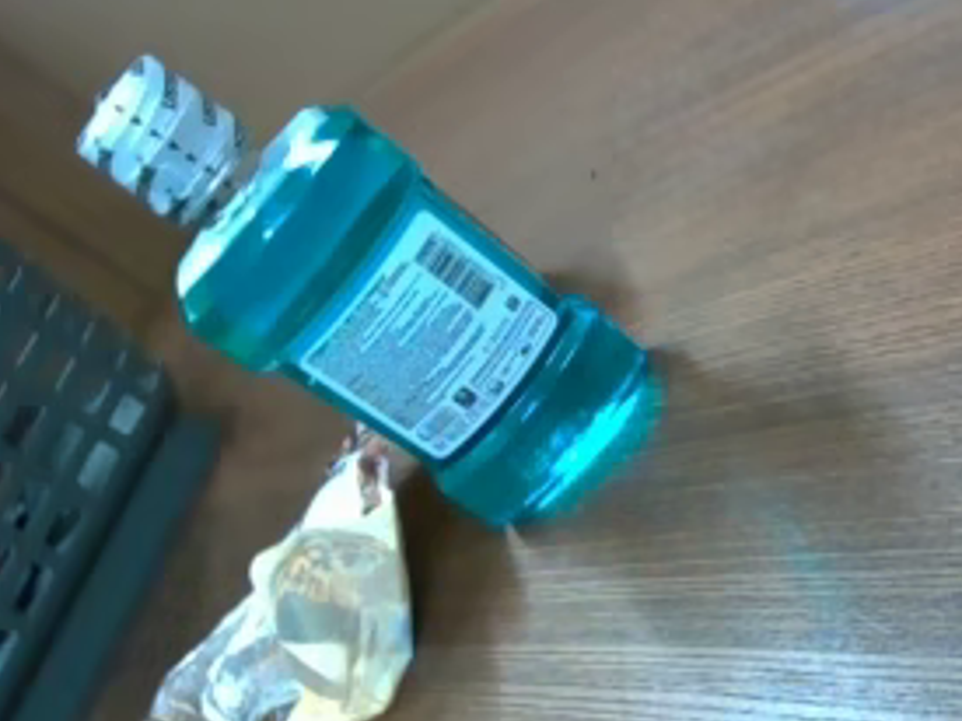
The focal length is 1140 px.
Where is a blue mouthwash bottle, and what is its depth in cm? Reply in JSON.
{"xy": [351, 285], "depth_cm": 31.7}
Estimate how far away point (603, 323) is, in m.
0.356
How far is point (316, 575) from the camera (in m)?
0.357
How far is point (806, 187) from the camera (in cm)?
36.5
